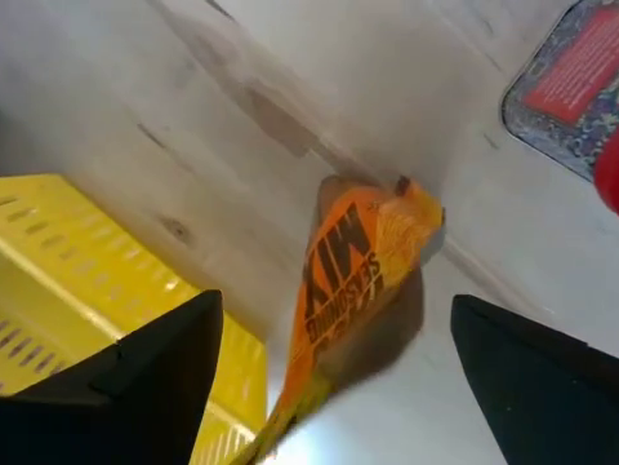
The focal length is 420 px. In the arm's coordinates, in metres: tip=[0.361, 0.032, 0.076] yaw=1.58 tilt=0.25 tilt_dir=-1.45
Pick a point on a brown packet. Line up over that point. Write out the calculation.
Brown packet: at (332, 344)
Where the gripper would land: (338, 309)
Gap right in the image ≈ 0.000 m
Gap up in the image ≈ -0.005 m
Image right, in the arm's axes = (cos(yaw), sin(yaw)) = (cos(1.58), sin(1.58)) = (-0.009, 1.000)
Image up, in the arm's axes = (-sin(yaw), cos(yaw)) = (-1.000, -0.009)
Move = gap right × image right + gap up × image up = 0.000 × (-0.009, 1.000) + (-0.005) × (-1.000, -0.009) = (0.005, 0.000) m
New position = tip + move = (0.361, 0.032) + (0.005, 0.000) = (0.366, 0.032) m
Distance to move = √(0.005² + 0.000²) = 0.005 m
Lined up before moving (within 0.02 m)? 0.005 < 0.02, so yes
